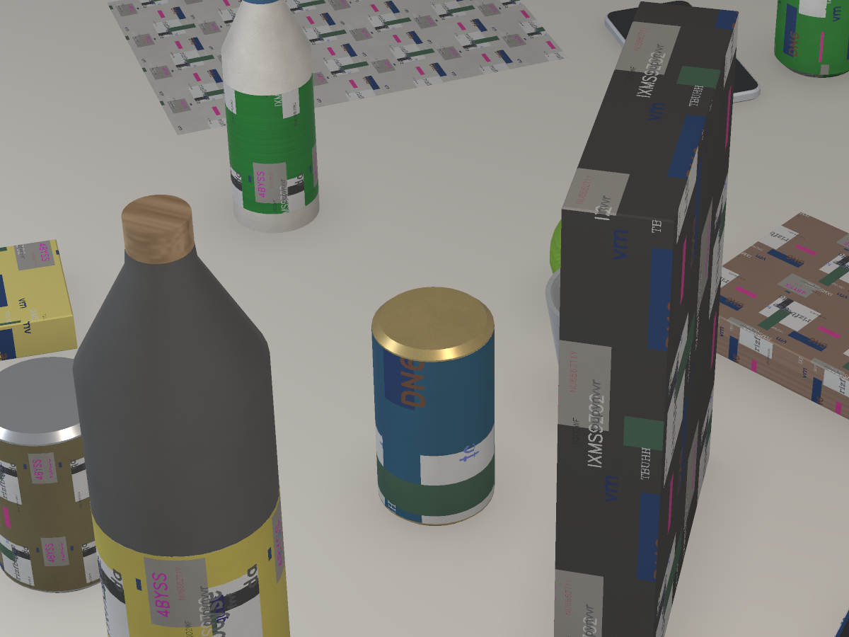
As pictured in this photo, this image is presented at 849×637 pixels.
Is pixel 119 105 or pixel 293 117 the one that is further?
pixel 119 105

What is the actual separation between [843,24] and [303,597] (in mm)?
653

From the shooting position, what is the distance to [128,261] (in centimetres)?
101.2

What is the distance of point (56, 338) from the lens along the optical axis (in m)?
1.446

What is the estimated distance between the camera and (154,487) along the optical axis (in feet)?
3.412

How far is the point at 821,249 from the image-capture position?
147.7cm

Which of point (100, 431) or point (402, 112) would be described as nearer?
point (100, 431)

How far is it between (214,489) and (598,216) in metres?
0.208

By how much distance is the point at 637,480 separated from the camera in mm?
1123

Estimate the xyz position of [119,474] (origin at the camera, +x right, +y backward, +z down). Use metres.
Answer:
(-0.135, -1.043, 0.069)

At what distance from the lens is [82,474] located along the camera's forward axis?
122.9cm

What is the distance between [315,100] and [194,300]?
69.4 cm

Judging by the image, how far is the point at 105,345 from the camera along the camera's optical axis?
1025mm

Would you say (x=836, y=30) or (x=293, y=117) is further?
(x=836, y=30)

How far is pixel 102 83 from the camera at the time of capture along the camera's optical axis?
1718mm

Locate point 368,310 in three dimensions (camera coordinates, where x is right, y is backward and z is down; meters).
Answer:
(-0.035, -1.482, -0.005)

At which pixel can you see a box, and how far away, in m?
(642,322), 1.069 m

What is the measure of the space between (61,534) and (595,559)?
0.948ft
